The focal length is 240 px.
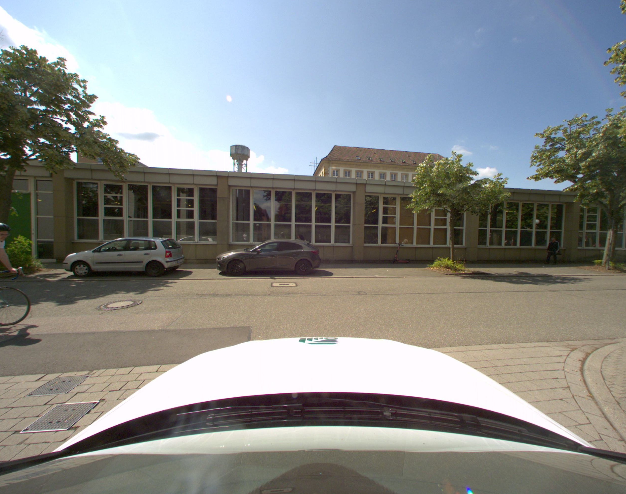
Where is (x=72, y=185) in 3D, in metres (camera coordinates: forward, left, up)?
(12.23, 12.08, 3.06)

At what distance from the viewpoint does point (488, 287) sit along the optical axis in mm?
8022

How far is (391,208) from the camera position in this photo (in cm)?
1491

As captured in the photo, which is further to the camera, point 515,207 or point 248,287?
point 515,207

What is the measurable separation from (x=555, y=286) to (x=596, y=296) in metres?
1.42

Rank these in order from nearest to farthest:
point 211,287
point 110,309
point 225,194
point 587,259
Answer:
point 110,309, point 211,287, point 225,194, point 587,259

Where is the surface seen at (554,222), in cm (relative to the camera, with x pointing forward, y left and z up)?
(1774, -1806, 178)

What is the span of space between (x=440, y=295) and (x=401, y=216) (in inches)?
362

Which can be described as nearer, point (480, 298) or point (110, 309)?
point (110, 309)

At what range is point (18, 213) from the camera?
1006 cm

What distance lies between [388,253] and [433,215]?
3.88 metres

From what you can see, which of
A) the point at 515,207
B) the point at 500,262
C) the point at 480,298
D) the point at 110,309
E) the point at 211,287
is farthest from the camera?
the point at 515,207

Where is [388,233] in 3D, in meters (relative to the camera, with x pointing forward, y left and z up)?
(14.99, -4.73, 0.82)

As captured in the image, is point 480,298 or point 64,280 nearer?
point 480,298

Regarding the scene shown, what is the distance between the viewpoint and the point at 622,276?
11.2m

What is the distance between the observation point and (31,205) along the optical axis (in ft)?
39.8

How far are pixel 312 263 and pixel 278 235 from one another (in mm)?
4610

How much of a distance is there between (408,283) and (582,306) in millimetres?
4170

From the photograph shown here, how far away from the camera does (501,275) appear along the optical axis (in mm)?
10901

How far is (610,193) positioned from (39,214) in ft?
94.6

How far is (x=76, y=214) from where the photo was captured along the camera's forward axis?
12.4m

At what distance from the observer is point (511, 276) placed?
10.7m

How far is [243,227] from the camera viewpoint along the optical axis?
1364cm
